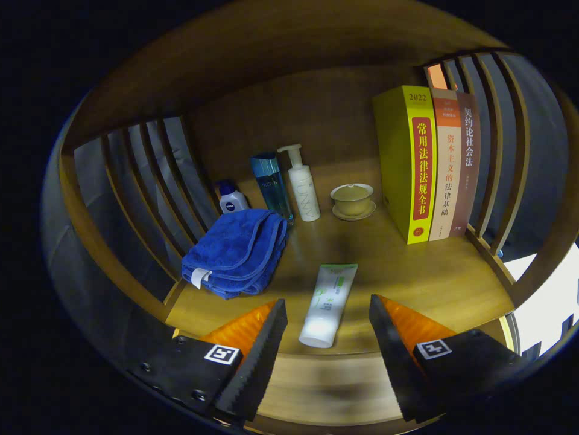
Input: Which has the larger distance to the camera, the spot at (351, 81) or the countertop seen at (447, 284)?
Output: Out of the spot at (351, 81) and the countertop seen at (447, 284), the one further from the camera is the spot at (351, 81).
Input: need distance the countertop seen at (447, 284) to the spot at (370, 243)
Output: In the real scene, the countertop seen at (447, 284) and the spot at (370, 243) are separated by 164 mm, point to point.
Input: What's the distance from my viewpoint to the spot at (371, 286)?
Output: By my estimate, the spot at (371, 286) is 244 mm from the camera.
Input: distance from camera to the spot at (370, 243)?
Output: The estimated depth of the spot at (370, 243) from the camera is 331 mm.
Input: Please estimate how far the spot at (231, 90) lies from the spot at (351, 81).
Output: The straight-line distance between the spot at (231, 90) and the spot at (351, 81) is 267 mm.
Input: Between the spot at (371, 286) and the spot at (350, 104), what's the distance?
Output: From the spot at (371, 286) to the spot at (350, 104) it is 398 mm.
